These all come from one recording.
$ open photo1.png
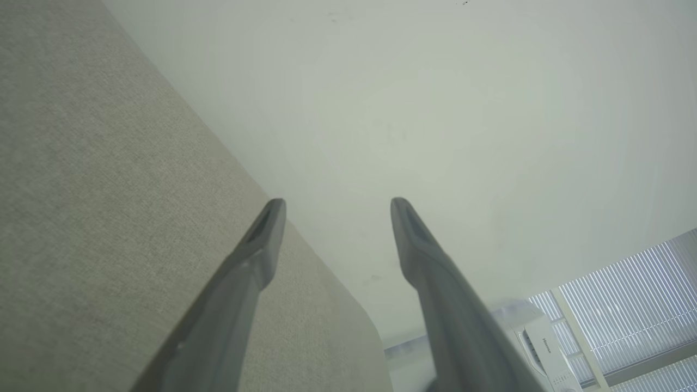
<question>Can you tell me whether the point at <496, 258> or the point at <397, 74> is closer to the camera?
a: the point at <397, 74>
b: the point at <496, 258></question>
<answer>a</answer>
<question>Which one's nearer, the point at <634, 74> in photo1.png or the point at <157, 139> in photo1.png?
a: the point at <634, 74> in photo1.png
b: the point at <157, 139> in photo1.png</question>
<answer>b</answer>
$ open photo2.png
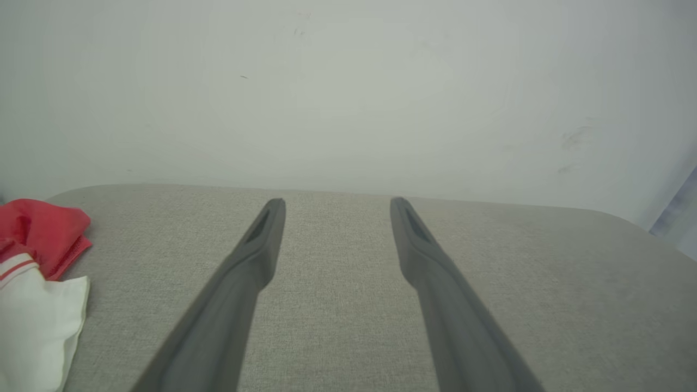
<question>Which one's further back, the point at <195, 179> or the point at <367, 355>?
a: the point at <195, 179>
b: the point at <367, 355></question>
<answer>a</answer>
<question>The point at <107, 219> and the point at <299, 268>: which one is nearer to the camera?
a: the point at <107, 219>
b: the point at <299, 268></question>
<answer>b</answer>
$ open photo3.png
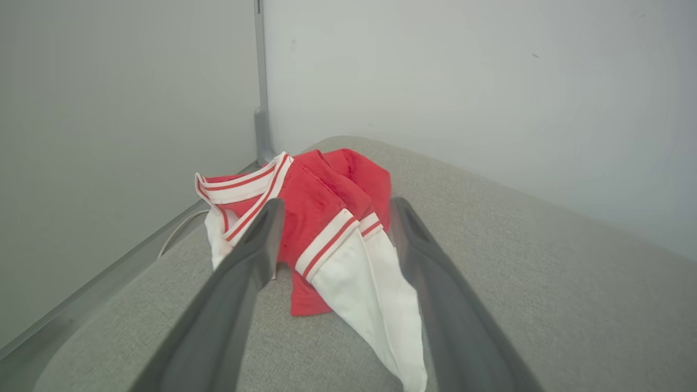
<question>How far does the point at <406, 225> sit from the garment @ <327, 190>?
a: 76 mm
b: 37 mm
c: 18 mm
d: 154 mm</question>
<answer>d</answer>
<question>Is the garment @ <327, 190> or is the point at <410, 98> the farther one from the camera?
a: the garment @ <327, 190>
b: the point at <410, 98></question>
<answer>b</answer>
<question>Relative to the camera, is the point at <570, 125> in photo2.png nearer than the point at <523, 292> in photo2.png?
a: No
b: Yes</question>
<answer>a</answer>
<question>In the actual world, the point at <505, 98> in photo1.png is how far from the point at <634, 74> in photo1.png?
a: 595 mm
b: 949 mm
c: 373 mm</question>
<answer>c</answer>
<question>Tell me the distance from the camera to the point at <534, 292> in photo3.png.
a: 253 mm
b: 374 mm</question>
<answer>a</answer>
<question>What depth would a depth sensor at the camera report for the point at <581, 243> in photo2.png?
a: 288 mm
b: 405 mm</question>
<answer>b</answer>
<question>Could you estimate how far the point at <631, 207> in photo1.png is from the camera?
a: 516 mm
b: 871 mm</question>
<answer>b</answer>
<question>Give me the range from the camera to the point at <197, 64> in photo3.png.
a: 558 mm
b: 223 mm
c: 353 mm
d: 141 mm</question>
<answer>a</answer>
